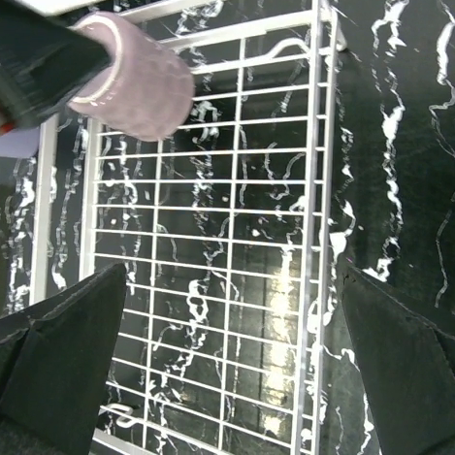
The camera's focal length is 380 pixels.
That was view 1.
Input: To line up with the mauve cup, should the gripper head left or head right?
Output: Left
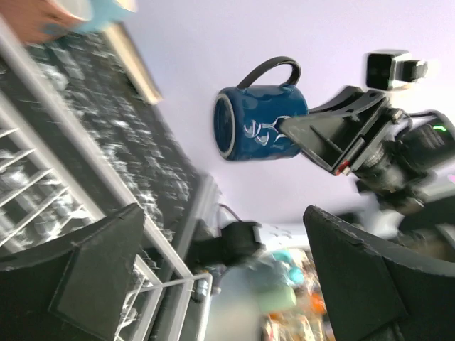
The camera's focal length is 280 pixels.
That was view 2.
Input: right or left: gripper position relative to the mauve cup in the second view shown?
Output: Right
